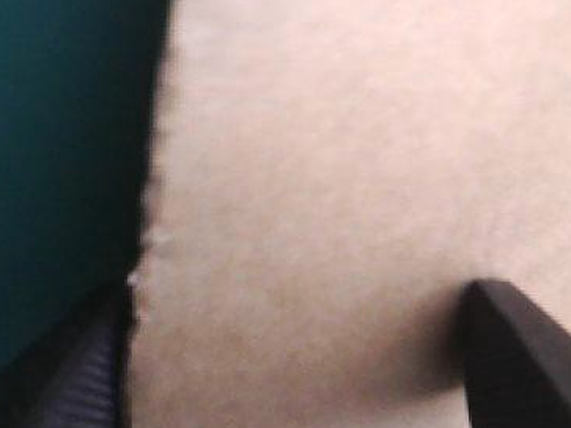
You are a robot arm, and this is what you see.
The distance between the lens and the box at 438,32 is 105 mm.
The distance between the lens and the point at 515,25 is 108 mm.
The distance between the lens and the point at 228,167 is 103 mm.
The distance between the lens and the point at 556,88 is 114 mm.
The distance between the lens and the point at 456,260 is 120 mm.
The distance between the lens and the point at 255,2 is 97 mm.
